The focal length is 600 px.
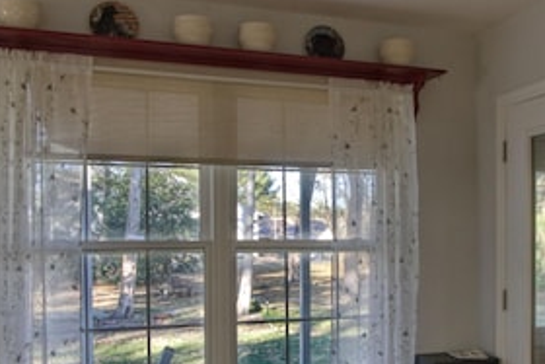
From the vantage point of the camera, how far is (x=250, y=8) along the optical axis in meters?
3.12

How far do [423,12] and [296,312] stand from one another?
1.67 metres

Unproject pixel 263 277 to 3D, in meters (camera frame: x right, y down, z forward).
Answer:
(-0.04, 0.49, 3.06)

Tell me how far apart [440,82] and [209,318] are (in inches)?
70.0

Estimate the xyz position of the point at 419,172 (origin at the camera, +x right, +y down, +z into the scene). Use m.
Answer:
(0.81, -0.05, 3.26)

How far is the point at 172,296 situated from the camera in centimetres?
295

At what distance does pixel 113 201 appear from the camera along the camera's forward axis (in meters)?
2.91

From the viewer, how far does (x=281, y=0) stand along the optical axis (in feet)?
9.97

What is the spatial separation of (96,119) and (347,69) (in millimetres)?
1216

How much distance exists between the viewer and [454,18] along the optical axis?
10.5 ft

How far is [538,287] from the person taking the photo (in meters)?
2.90

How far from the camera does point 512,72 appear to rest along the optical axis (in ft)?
10.2

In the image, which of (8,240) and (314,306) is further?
(314,306)

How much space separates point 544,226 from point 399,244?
2.37 feet

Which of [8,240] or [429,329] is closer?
[8,240]

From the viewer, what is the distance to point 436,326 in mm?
3219

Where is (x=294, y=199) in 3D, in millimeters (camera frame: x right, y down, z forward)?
(123, 97, 3113)

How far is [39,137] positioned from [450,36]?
218 cm

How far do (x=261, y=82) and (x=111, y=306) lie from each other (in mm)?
1292

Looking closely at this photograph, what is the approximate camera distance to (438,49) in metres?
3.35

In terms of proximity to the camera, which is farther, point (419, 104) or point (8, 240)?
point (419, 104)
